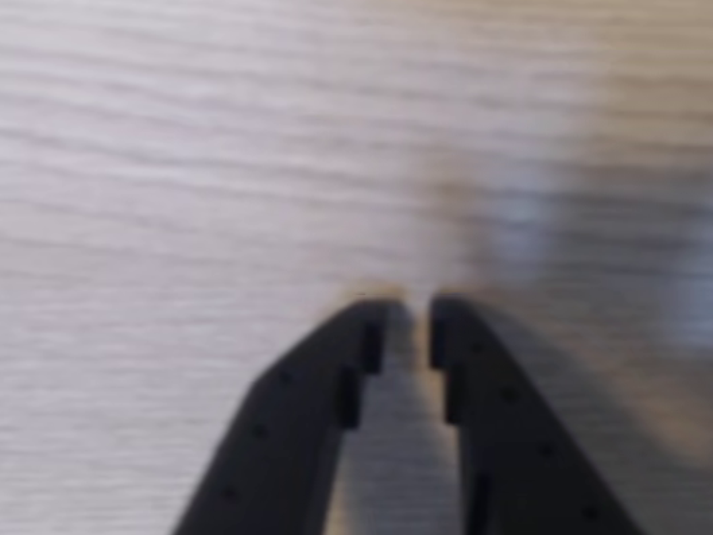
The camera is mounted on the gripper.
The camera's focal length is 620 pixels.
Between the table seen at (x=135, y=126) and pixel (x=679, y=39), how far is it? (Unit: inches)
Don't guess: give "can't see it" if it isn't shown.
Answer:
4.3 inches
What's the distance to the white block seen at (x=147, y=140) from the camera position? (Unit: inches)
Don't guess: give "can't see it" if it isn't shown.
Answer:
can't see it
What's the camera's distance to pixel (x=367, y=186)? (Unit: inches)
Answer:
4.4 inches
